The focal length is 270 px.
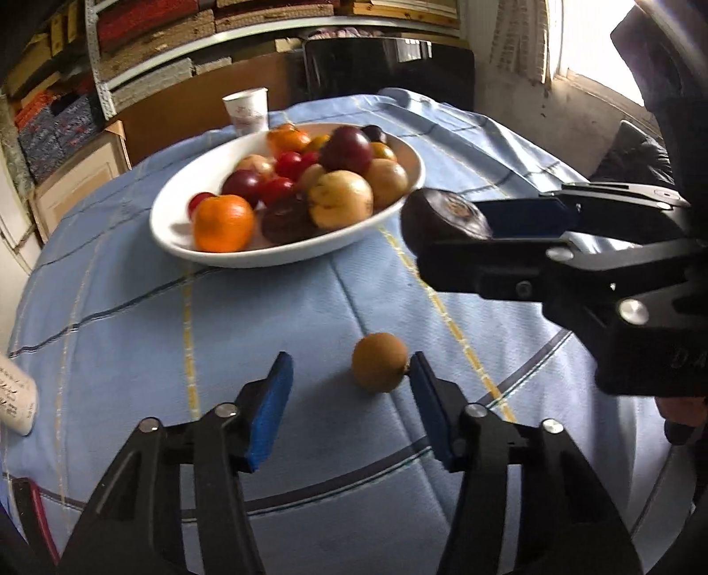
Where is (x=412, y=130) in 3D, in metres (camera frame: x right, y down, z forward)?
(0.099, -0.256, 0.369)

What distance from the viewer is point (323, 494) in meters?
0.10

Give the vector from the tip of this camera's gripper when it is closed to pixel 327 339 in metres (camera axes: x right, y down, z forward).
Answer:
(-0.013, -0.008, 0.021)

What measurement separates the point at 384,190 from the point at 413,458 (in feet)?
0.57

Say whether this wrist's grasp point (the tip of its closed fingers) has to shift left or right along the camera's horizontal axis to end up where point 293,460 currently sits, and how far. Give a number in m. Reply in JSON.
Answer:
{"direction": "left", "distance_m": 0.027}

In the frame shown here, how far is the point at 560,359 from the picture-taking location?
0.13 meters

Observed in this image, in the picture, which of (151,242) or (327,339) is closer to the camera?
(327,339)

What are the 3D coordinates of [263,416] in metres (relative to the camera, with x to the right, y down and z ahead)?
(-0.027, 0.040, 0.077)

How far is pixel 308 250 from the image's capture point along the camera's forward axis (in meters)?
0.15

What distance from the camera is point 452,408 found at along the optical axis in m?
0.08

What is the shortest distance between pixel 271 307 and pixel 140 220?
0.24m

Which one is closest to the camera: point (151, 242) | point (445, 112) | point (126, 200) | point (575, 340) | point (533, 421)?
point (533, 421)

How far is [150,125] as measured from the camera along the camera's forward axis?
2.521 feet

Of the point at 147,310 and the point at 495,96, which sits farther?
the point at 495,96

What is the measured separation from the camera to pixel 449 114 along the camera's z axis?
42.2 centimetres

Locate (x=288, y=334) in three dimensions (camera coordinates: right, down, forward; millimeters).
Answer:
(-36, 25, 154)

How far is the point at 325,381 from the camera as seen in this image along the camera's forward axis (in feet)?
0.45

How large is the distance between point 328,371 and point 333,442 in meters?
0.04

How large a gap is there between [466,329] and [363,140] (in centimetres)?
14.6

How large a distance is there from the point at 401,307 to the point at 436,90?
4.855 ft

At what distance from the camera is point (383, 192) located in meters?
0.19

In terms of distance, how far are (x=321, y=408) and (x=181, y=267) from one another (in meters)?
0.16

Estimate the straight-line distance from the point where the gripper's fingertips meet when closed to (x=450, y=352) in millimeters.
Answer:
58

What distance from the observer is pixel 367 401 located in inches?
5.05

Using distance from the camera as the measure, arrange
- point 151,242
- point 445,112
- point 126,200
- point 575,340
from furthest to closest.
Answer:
point 445,112, point 126,200, point 151,242, point 575,340

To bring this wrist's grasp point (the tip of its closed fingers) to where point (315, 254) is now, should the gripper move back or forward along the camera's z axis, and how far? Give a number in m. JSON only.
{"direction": "forward", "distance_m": 0.033}
